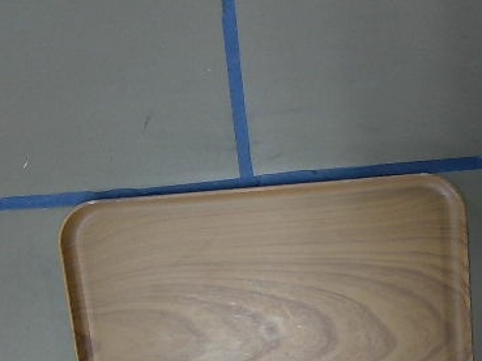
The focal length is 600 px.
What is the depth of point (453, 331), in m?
0.475
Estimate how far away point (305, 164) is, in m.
0.456
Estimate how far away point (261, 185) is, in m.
0.459
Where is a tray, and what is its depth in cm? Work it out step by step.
Location: (286, 323)
Edges: (76, 342), (469, 311)
Size in the image = sqrt((469 - 76)**2 + (342 - 311)**2) = 394 px
Physical size ~ 30.9 cm
Depth = focal length * physical size / size in the image = 600 * 30.9 / 394 = 47.1 cm
